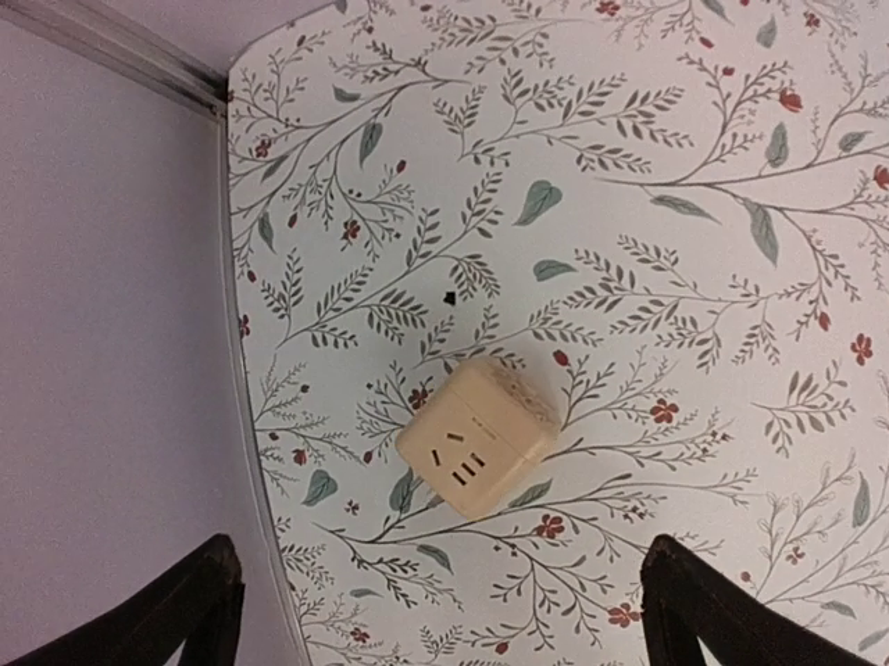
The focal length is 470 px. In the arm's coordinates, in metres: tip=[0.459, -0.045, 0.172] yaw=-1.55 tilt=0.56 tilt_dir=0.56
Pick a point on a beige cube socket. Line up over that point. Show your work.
Beige cube socket: at (482, 430)
Going straight down, the gripper lands at: (521, 456)
Error right in the image: about -0.017 m
Error up in the image: about 0.011 m
Image right, in the arm's axes = (cos(yaw), sin(yaw)) = (cos(-1.55), sin(-1.55)) = (0.021, -1.000)
Image up, in the arm's axes = (-sin(yaw), cos(yaw)) = (1.000, 0.021)
Move = error right * image right + error up * image up = -0.017 * (0.021, -1.000) + 0.011 * (1.000, 0.021) = (0.011, 0.017) m
Goal = tip + move = (0.459, -0.045) + (0.011, 0.017) = (0.470, -0.028) m
Distance to move = sqrt(0.011^2 + 0.017^2) = 0.02025 m
Already lined up (within 0.02 m)? 0.02025 >= 0.02, so no
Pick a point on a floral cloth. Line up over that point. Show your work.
Floral cloth: at (621, 197)
Going straight down, the gripper lands at: (521, 456)
Error right in the image: about 0.050 m
Error up in the image: about 0.130 m
Image right, in the arm's axes = (cos(yaw), sin(yaw)) = (cos(-1.55), sin(-1.55)) = (0.021, -1.000)
Image up, in the arm's axes = (-sin(yaw), cos(yaw)) = (1.000, 0.021)
Move = error right * image right + error up * image up = 0.050 * (0.021, -1.000) + 0.130 * (1.000, 0.021) = (0.131, -0.047) m
Goal = tip + move = (0.459, -0.045) + (0.131, -0.047) = (0.590, -0.092) m
Distance to move = sqrt(0.131^2 + (-0.047)^2) = 0.139 m
Already lined up (within 0.02 m)? 0.139 >= 0.02, so no
